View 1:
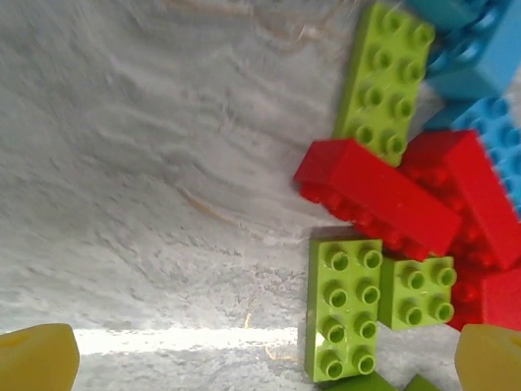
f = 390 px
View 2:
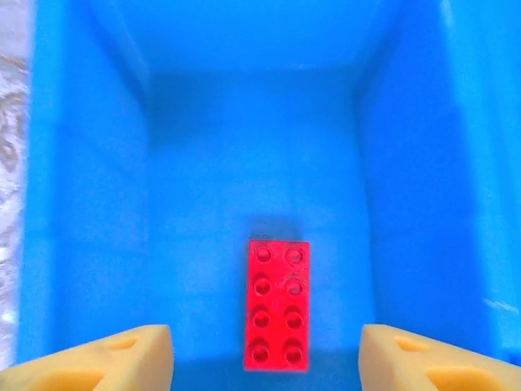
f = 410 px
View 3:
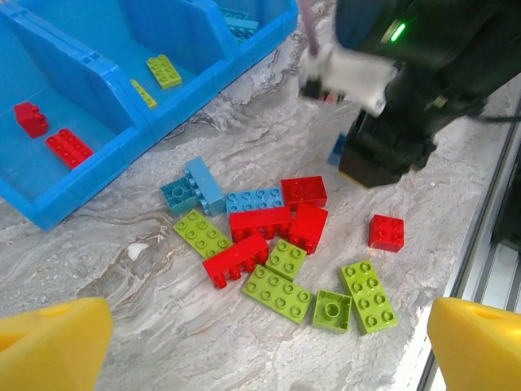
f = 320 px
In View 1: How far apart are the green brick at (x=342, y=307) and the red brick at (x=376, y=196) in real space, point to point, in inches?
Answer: 2.1 inches
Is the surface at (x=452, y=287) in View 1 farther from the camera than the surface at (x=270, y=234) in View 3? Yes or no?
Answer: no
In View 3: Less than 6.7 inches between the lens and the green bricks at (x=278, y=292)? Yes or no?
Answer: no
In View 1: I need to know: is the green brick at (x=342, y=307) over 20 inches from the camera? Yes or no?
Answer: no
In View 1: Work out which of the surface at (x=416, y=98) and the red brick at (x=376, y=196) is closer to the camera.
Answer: the red brick at (x=376, y=196)
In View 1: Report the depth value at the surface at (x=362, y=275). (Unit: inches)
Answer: 6.8 inches
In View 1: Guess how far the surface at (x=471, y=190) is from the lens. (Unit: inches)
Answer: 6.3 inches
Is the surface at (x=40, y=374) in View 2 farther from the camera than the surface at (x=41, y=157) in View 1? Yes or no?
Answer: no
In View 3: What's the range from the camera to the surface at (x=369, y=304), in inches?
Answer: 11.5 inches
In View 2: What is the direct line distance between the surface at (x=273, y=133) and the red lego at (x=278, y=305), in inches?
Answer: 4.0 inches
